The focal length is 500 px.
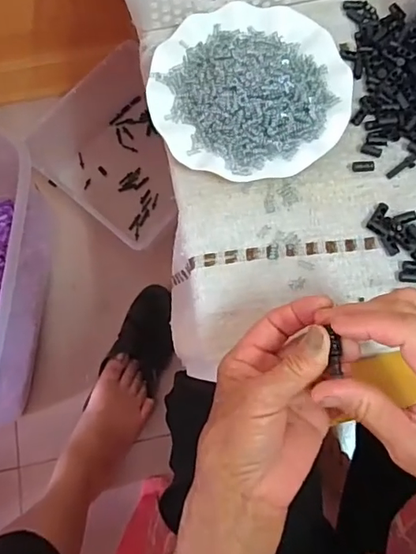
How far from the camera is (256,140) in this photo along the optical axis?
0.43 metres

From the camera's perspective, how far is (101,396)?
2.737ft

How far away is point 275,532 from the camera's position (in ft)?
1.07

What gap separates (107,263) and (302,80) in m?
0.62

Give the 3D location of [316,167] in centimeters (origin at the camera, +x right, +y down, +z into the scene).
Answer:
(10.0, -10.0, 45.0)

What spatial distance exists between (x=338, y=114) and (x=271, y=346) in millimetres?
225

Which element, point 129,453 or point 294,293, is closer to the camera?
point 294,293

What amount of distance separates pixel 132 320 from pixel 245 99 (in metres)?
0.53

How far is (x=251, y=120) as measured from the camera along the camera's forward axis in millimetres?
422

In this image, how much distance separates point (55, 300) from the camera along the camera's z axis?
3.049 ft

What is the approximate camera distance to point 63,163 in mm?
971

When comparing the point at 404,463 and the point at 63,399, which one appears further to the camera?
the point at 63,399

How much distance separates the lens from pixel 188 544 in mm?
326

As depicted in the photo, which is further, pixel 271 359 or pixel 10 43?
pixel 10 43

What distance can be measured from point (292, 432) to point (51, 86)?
0.87 m

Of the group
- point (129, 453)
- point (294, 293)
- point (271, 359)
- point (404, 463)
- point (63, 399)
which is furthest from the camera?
point (63, 399)

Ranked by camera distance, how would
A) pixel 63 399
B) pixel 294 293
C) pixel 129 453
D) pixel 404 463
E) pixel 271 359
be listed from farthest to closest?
pixel 63 399 > pixel 129 453 > pixel 294 293 > pixel 271 359 > pixel 404 463

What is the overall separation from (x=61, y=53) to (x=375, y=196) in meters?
0.69

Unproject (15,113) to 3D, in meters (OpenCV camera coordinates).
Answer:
(-0.402, -0.343, 1.018)

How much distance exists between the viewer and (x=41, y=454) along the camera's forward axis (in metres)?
0.88

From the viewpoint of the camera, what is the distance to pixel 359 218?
437mm

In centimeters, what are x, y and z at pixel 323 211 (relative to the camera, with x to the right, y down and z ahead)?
(10.2, -5.9, 44.2)

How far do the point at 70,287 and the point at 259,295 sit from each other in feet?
1.96
